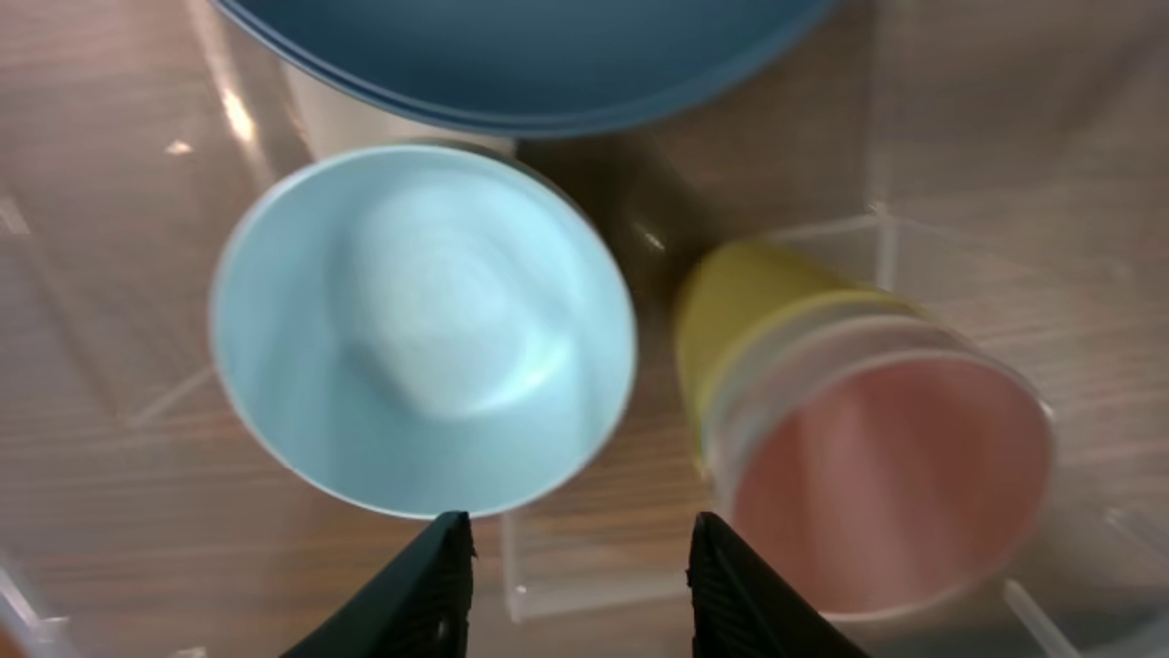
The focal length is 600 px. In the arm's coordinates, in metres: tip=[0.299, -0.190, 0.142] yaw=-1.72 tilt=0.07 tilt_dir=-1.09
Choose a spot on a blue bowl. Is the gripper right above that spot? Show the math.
Blue bowl: pixel (424, 344)
Spot straight below the gripper: (562, 269)
Gap right in the image ≈ -0.057 m
Gap up in the image ≈ -0.034 m
Image right, in the arm's axes = (cos(yaw), sin(yaw)) = (cos(-1.72), sin(-1.72)) = (-0.149, -0.989)
Image up, in the arm's axes = (-sin(yaw), cos(yaw)) = (0.989, -0.149)
Move = gap right * image right + gap up * image up = -0.057 * (-0.149, -0.989) + (-0.034) * (0.989, -0.149) = (-0.025, 0.061) m
New position = tip + move = (0.299, -0.190) + (-0.025, 0.061) = (0.274, -0.129) m
Length of the move = sqrt((-0.025)^2 + 0.061^2) = 0.066 m
Lined up (within 0.02 m)? 0.066 >= 0.02, so no
